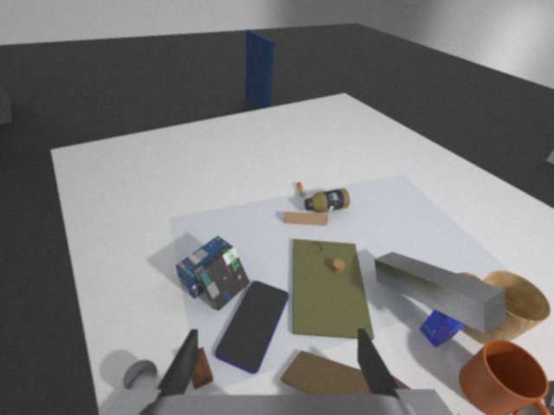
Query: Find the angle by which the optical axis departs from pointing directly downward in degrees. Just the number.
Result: 49
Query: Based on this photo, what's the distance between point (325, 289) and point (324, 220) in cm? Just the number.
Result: 18
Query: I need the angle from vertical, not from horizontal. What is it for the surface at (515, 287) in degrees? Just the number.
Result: 4
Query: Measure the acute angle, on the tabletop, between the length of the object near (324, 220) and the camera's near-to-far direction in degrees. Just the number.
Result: 87
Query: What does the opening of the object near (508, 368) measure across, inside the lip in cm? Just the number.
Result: 8
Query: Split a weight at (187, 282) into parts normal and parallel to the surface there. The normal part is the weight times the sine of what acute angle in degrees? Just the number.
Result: 1
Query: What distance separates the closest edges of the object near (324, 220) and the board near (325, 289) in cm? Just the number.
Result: 5
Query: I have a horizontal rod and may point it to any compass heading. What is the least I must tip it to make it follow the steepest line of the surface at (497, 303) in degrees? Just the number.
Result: 58
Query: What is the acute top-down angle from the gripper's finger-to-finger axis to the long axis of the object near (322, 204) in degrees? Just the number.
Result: 19
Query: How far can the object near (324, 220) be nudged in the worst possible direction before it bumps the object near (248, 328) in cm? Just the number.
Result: 17
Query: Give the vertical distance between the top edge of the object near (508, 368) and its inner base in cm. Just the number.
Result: 8
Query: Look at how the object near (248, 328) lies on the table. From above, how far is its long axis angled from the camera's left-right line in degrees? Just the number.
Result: 69
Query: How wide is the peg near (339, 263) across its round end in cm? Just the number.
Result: 2
